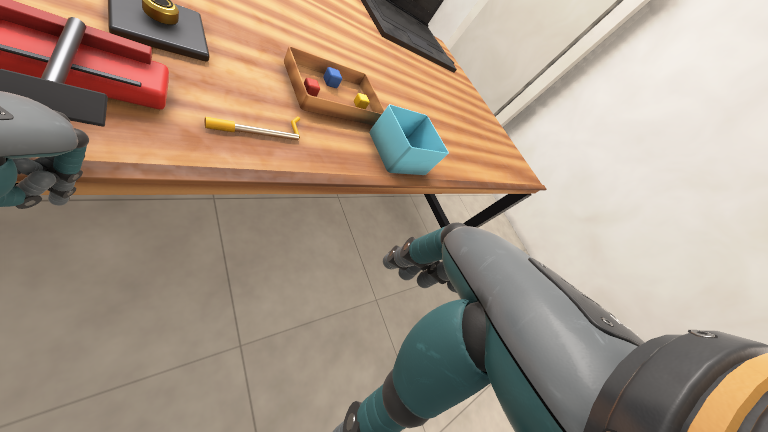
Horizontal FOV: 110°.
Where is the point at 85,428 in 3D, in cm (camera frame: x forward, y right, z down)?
(66.6, -73.2, 52.1)

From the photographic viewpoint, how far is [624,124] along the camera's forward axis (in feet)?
6.40

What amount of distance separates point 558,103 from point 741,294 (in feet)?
5.50

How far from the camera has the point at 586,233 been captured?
215.6 cm

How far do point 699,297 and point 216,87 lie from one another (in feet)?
8.95

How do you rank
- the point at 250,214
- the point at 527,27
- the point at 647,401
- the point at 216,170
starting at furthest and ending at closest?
the point at 527,27 → the point at 250,214 → the point at 216,170 → the point at 647,401

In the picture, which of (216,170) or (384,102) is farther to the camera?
(384,102)

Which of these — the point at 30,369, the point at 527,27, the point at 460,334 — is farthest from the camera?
the point at 527,27

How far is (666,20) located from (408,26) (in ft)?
6.02

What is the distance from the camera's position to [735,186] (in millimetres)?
1601

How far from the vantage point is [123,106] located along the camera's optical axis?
37.3 cm

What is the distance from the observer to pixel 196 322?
89.2 cm

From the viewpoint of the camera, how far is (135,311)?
824mm

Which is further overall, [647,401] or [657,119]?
[657,119]

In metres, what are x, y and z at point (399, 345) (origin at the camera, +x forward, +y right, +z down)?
(1.266, 0.072, 0.604)

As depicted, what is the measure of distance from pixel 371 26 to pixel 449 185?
0.78 meters

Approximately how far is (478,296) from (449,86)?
1.34 meters

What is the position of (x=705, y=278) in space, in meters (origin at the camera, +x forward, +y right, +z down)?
(1.707, 2.021, 0.393)

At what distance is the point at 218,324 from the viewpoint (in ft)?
3.02

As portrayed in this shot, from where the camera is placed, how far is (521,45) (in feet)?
7.41

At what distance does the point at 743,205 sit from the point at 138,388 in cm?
294.4

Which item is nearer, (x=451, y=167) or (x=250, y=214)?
(x=451, y=167)

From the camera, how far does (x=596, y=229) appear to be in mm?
2107
